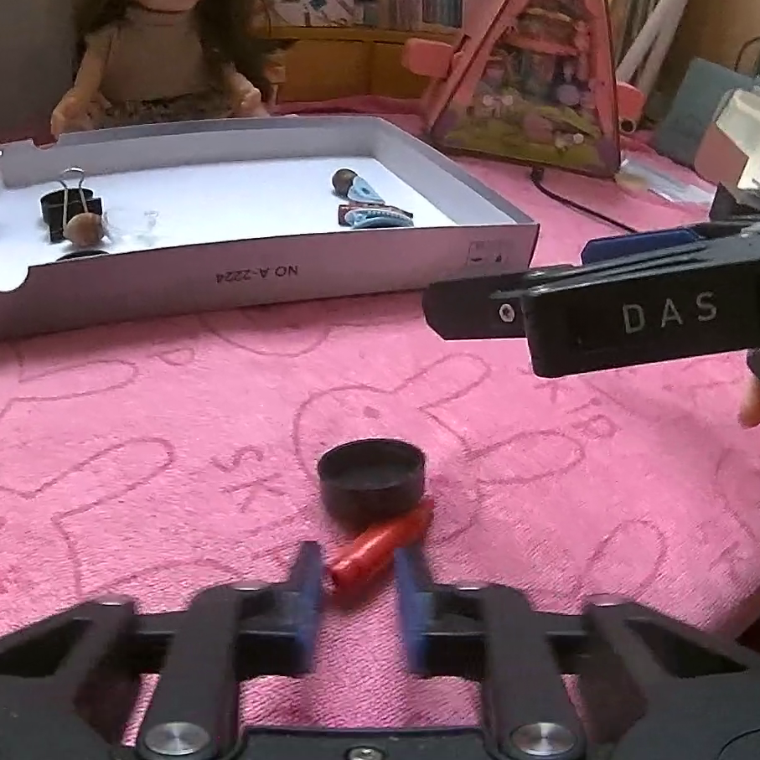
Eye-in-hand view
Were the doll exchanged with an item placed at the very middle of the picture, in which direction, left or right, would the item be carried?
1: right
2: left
2
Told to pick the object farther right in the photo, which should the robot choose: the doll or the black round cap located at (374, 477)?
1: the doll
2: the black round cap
2
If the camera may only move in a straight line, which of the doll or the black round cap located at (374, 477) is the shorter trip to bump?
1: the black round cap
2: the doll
1
